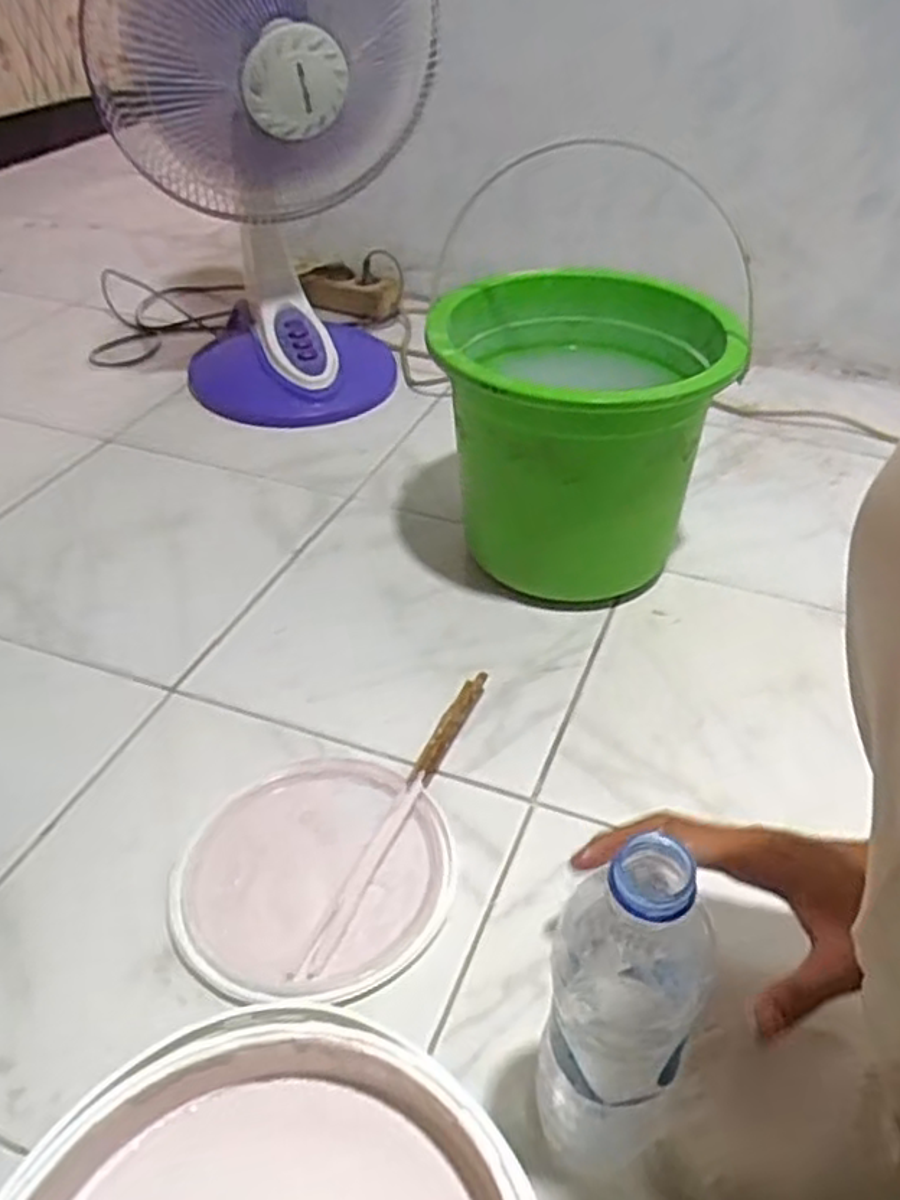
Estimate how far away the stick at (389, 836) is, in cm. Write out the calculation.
Edge pixels: (478, 672), (302, 981)
Real size ≈ 24.3 cm
Size in pixels = sqrt((478 - 302)^2 + (981 - 672)^2) = 356 px
Focal length ≈ 890 px
Depth = focal length * real size / size in pixels = 890 * 24.3 / 356 = 60.8 cm
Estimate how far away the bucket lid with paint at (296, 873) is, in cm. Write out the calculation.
Edge pixels: (171, 880), (455, 880)
Real size ≈ 18.3 cm
Size in pixels = 455 - 171 = 284 px
Depth = focal length * real size / size in pixels = 890 * 18.3 / 284 = 57.3 cm
